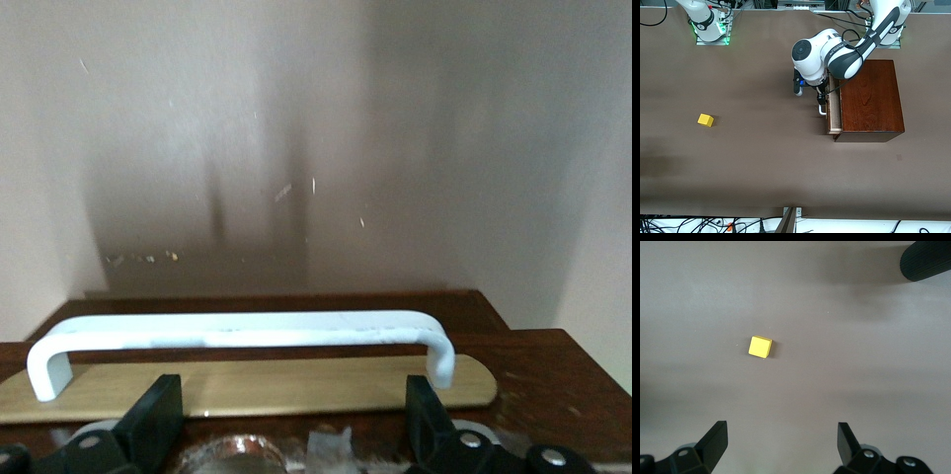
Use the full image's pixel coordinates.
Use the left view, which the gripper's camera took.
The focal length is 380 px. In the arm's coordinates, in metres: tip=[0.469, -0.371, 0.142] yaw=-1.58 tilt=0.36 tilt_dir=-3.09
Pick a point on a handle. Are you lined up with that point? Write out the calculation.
Handle: at (237, 329)
Spot straight below the gripper: (301, 238)
Error right in the image ≈ -0.021 m
Error up in the image ≈ 0.031 m, ignoring height (the point only appears below the landing spot because of the viewpoint)
Image right, in the arm's axes = (cos(yaw), sin(yaw)) = (cos(-1.58), sin(-1.58)) = (-0.009, -1.000)
Image up, in the arm's axes = (-sin(yaw), cos(yaw)) = (1.000, -0.009)
Move = error right * image right + error up * image up = -0.021 * (-0.009, -1.000) + 0.031 * (1.000, -0.009) = (0.031, 0.021) m
Target = tip + move = (0.469, -0.371) + (0.031, 0.021) = (0.500, -0.350) m
Distance to move = sqrt(0.031^2 + 0.021^2) = 0.037 m
Lined up (within 0.02 m)? 0.037 >= 0.02, so no
